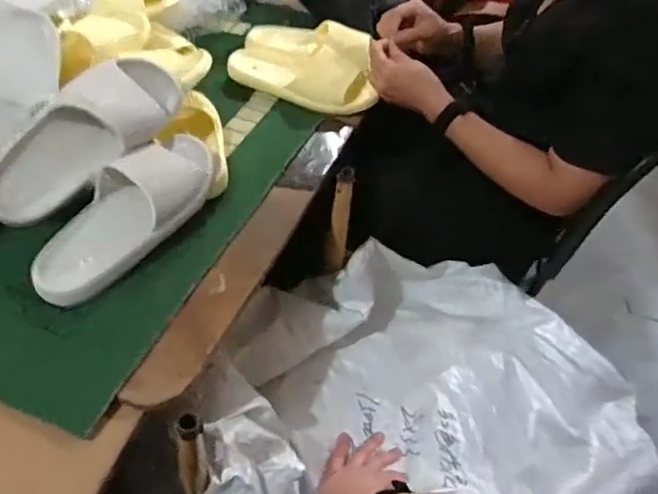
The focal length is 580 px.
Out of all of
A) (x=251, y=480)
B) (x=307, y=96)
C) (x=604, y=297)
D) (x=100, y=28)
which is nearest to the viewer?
(x=251, y=480)

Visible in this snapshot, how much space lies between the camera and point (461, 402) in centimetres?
83.7

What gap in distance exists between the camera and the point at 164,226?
67.0 cm

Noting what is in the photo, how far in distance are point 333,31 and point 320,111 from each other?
0.175 m

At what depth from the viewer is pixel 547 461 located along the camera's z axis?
0.782 meters

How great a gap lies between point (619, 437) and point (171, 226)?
75.9 centimetres

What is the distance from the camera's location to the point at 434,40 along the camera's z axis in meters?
0.970

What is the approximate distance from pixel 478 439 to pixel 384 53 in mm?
592

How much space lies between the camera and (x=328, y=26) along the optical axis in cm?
100.4

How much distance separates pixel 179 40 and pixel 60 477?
2.327 ft

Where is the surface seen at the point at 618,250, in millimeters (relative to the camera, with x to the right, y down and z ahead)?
(944, 11, 1861)

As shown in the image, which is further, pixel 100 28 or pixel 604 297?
pixel 604 297

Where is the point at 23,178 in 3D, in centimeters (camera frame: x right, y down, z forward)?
(-35.1, -7.8, 67.2)

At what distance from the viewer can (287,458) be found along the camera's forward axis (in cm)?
65.8

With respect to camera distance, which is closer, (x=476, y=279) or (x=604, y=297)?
(x=476, y=279)

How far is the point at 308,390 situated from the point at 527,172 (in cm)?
45.2

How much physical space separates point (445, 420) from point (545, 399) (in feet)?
0.529

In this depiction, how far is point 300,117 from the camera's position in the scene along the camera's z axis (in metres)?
0.898

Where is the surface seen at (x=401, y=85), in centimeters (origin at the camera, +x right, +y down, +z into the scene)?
(10.8, -24.1, 86.2)

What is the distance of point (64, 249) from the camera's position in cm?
64.6

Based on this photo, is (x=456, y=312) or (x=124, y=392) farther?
(x=456, y=312)

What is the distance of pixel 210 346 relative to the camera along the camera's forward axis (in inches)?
23.66

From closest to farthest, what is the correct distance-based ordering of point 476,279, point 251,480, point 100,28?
point 251,480, point 100,28, point 476,279
